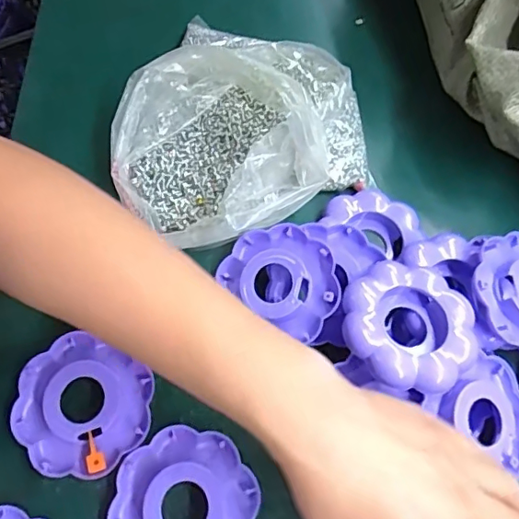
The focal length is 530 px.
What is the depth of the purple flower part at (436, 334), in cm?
34.3
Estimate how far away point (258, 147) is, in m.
0.389
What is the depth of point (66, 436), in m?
0.331
